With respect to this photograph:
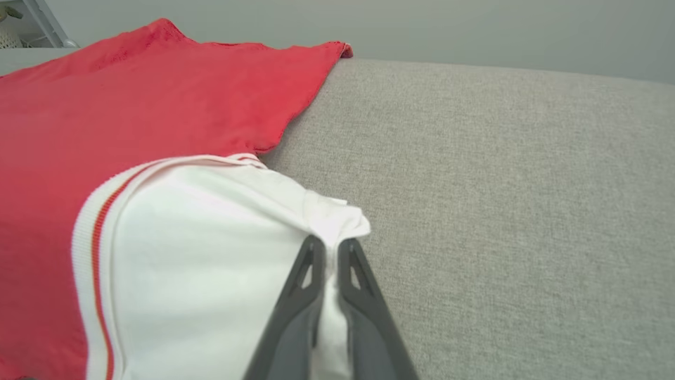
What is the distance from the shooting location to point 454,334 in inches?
6.40

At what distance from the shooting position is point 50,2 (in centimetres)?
66.2

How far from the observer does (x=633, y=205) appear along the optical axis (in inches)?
8.37

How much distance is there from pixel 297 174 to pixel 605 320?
0.185 m

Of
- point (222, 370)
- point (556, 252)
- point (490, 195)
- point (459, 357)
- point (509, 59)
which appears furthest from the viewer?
point (509, 59)

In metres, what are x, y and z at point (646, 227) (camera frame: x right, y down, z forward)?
(0.177, 0.022, 0.202)

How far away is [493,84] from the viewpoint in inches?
12.40

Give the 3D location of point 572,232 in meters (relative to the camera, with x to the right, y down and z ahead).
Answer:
(0.132, 0.024, 0.199)

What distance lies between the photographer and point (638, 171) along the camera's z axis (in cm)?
23.2

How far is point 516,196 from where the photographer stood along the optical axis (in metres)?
0.218

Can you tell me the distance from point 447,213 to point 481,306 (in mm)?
58

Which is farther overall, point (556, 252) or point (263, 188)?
point (556, 252)

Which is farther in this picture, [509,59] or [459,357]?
[509,59]

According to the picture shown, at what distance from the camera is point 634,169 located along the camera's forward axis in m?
0.233

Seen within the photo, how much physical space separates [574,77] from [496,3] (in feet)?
0.613

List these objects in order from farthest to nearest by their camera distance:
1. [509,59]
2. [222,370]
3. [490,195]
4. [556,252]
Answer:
[509,59], [490,195], [556,252], [222,370]

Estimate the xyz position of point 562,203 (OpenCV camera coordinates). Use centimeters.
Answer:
(13.5, 0.9, 21.3)

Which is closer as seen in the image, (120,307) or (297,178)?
(120,307)

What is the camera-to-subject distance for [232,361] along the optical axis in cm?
11.7

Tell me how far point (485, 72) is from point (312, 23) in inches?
12.14

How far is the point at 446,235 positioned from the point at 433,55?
0.402 m

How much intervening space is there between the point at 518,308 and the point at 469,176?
9.0cm

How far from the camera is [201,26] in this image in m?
0.601
